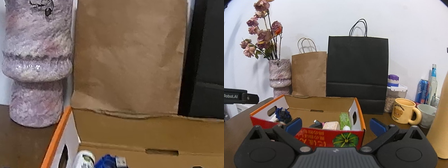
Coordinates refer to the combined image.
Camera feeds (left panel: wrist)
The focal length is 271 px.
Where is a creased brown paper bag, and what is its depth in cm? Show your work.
Location: (129, 53)
Opposite edges: (75, 25), (185, 34)
Size in the image = √((185 − 75)² + (34 − 25)²) = 110 px
True size ≈ 20.4 cm
Depth = focal length × true size / size in the image = 271 × 20.4 / 110 = 50.3 cm
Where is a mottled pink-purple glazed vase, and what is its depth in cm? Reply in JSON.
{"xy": [38, 60], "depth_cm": 44.4}
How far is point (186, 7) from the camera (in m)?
0.453
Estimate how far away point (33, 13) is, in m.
0.413
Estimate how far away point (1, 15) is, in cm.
54.8
